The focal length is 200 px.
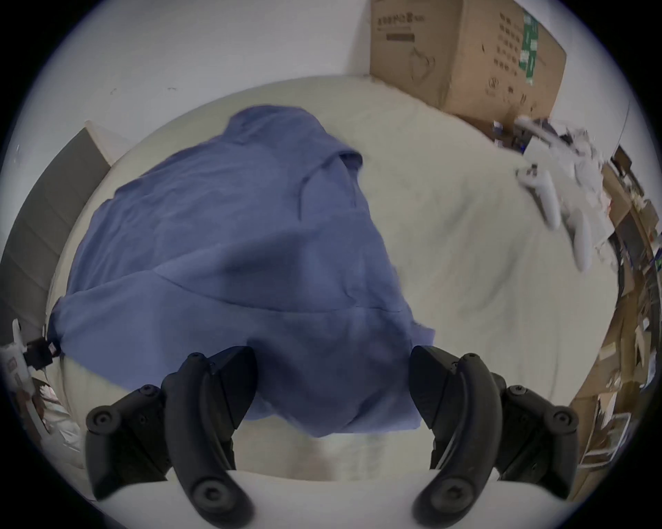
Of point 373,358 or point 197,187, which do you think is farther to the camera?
point 197,187

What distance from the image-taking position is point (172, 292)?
170mm

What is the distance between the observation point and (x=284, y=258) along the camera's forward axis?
183mm

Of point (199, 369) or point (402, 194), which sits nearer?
point (199, 369)

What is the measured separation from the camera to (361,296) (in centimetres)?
16.8

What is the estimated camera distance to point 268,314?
0.163 m

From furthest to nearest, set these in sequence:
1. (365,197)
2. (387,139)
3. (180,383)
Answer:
(387,139) > (365,197) > (180,383)

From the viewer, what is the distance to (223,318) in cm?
16.2

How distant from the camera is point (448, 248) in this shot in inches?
5.84

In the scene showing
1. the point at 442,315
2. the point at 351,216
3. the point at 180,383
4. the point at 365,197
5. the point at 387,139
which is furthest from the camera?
the point at 387,139

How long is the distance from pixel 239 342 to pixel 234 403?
6.7 centimetres

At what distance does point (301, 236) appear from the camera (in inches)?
7.56

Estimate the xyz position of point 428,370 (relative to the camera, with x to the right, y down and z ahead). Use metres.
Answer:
(0.063, 0.069, 0.105)

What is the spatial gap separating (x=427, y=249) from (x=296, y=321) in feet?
0.411

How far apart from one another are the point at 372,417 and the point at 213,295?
183mm

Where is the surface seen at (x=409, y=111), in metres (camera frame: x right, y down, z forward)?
(0.172, -0.336, 0.318)

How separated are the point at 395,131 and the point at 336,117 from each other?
0.358 ft

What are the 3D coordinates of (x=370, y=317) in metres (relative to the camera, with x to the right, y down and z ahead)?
(0.034, 0.044, 0.161)

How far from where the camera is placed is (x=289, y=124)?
22.4cm

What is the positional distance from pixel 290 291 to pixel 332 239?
64mm

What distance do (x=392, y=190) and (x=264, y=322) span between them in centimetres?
17.5

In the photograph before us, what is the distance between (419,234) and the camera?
0.513 feet

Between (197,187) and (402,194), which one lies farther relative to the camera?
(197,187)
